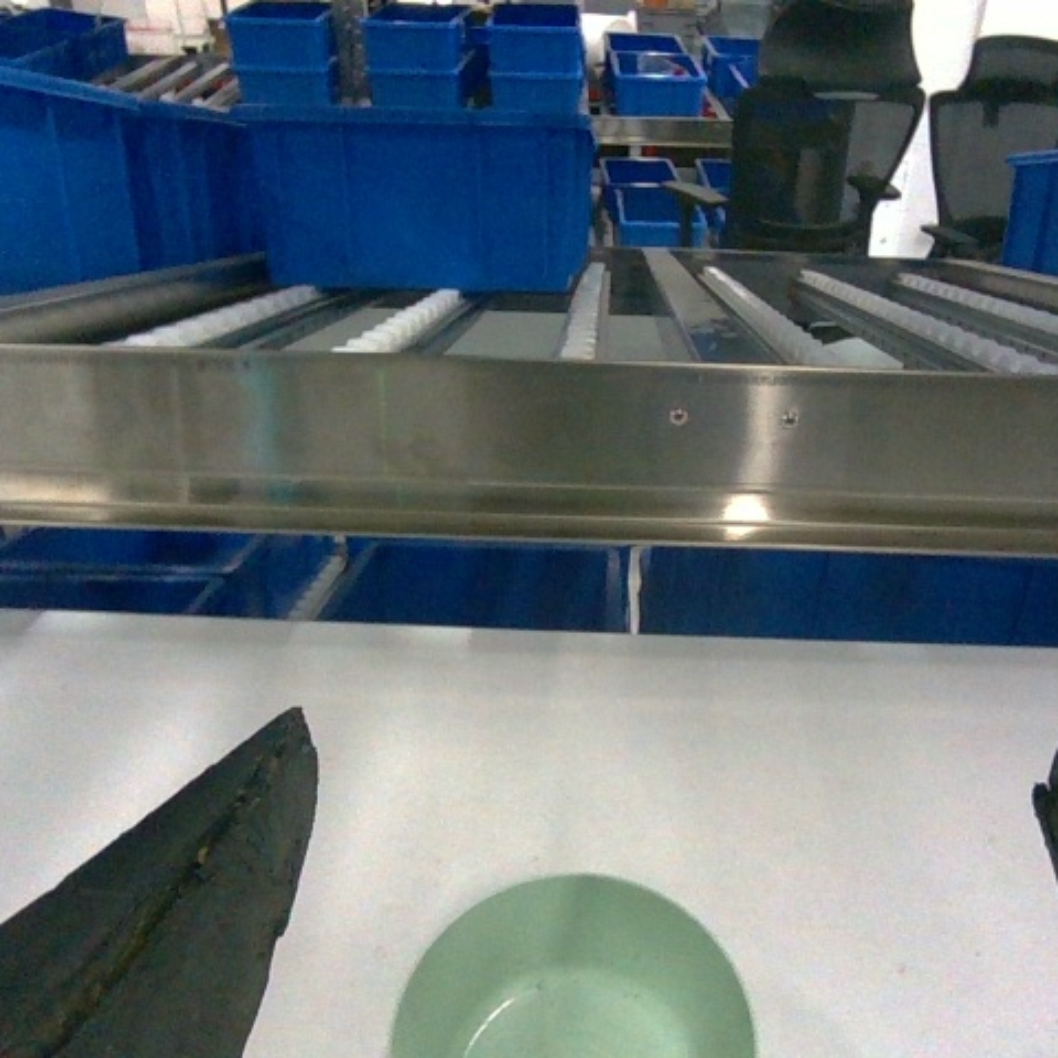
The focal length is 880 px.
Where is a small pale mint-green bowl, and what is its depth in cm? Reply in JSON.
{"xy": [571, 973], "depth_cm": 35.1}
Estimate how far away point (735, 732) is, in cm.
48.2
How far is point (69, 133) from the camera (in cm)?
72.5
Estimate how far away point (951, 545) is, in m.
0.490
